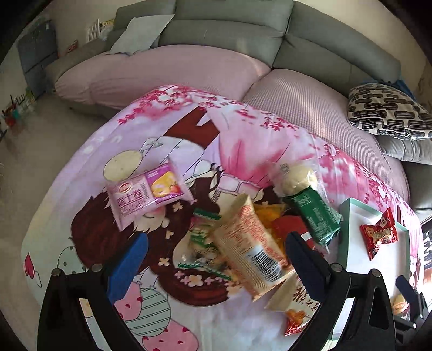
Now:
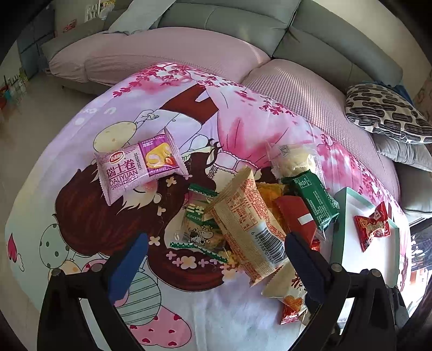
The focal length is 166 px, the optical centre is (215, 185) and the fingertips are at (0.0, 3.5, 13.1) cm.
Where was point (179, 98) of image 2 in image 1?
[181, 123]
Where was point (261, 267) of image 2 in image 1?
[258, 286]
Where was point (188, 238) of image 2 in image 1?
[194, 259]
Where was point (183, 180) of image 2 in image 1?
[188, 205]
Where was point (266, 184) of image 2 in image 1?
[266, 206]
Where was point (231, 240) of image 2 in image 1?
[230, 262]
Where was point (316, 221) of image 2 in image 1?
[315, 238]
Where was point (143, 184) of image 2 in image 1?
[152, 210]
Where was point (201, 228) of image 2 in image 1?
[206, 250]
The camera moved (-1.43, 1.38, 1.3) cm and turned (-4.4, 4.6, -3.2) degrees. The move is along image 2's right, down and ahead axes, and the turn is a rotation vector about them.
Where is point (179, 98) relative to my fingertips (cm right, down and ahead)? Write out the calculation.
Match in image 1: (181, 123)
Lens distortion: too large to triangulate
Depth by eye ~ 26.1 cm
Right of the camera ~ -6.4 cm
Down from the camera ~ -15.6 cm
From the fingertips = (right, down, depth) - fingertips = (-6.4, -15.6, 26.1) - (0.0, 3.5, 13.1) = (-6.4, -19.1, 13.0) cm
If I closed now, would that point be between the fingertips? no
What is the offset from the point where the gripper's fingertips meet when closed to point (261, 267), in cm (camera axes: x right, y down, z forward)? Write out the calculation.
Match in image 1: (258, 286)
Lens distortion: significant, but it mostly cancels in the depth
Corrected for the turn = (258, 286) rotated by (4.4, -4.6, 3.2) degrees = (238, 270)
Shift in x = 238 - 261 = -23 px
Pixels from centre = 238 - 215 = 23 px
Depth = (focal length * move right - pixels from centre * move ahead) / shift = (166 * (-1.43) - 23 * 1.3) / (-23) = (-237.38 - 29.9) / (-23) = -267.28 / (-23) = 11.6 cm
Right of the camera ~ 3.6 cm
Down from the camera ~ 6.5 cm
From the fingertips = (right, down, depth) - fingertips = (3.6, 6.5, 11.6) - (0.0, 3.5, 13.1) = (3.6, 3.0, -1.5) cm
If I closed now, would that point be between the fingertips? no
